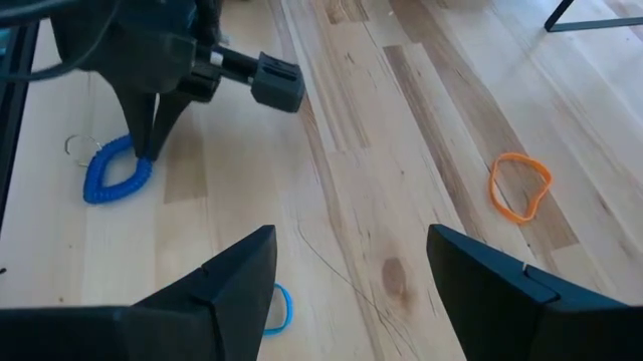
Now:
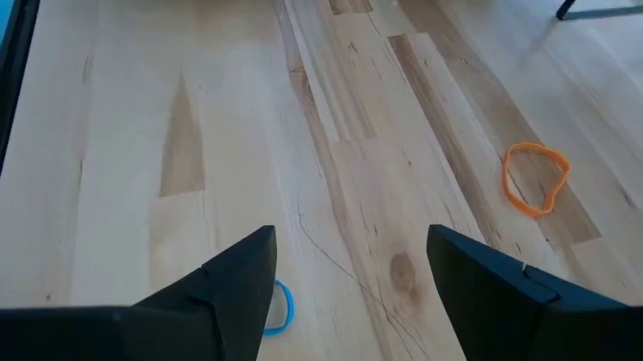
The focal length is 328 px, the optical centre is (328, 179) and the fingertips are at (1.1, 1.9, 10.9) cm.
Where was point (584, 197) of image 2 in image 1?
[564, 205]
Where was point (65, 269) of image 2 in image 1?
[76, 272]
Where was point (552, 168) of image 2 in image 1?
[535, 178]
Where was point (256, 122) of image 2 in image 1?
[256, 132]
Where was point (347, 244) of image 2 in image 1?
[342, 249]
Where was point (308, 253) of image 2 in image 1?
[306, 257]
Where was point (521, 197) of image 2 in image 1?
[506, 205]
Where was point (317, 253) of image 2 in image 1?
[315, 257]
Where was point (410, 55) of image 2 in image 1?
[404, 65]
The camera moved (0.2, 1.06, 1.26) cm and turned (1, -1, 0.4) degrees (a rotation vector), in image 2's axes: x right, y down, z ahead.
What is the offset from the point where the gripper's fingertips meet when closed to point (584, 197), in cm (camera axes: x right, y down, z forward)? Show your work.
Same point in image 1: (564, 205)
Lens distortion: small
Corrected for the turn = (564, 205) rotated by (-1, 1, -0.4) degrees = (573, 209)
Disparity in y = 209 − 197 = 12 px
Pixels from centre = 209 − 179 = 30 px
Depth = (focal length × move down − pixels from centre × move ahead) ÷ disparity = (328 × 1.06 − 30 × 1.26) ÷ 12 = (347.68 − 37.8) ÷ 12 = 309.88 ÷ 12 = 25.8 cm
Right of the camera ≈ 20.4 cm
Down from the camera ≈ 1.4 cm
Offset = (right, down, depth) − fingertips = (20.4, 1.4, 25.8) − (1.1, 1.9, 10.9) = (19.3, -0.5, 14.9) cm
Between the fingers? no
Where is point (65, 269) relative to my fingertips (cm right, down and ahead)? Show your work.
Same point in image 1: (76, 272)
Lens distortion: small
Corrected for the turn = (76, 272) rotated by (-1, 1, -0.4) degrees = (84, 279)
Disparity in x = 84 − 65 = 19 px
Pixels from centre = 84 − 328 = -244 px
Depth = (focal length × move right − pixels from centre × move ahead) ÷ disparity = (328 × 0.2 − (-244) × 1.26) ÷ 19 = (65.6 − (-307.44)) ÷ 19 = 373.04 ÷ 19 = 19.6 cm
Right of the camera ≈ -16.0 cm
Down from the camera ≈ 5.4 cm
Offset = (right, down, depth) − fingertips = (-16.0, 5.4, 19.6) − (1.1, 1.9, 10.9) = (-17.1, 3.5, 8.7) cm
Between the fingers? no
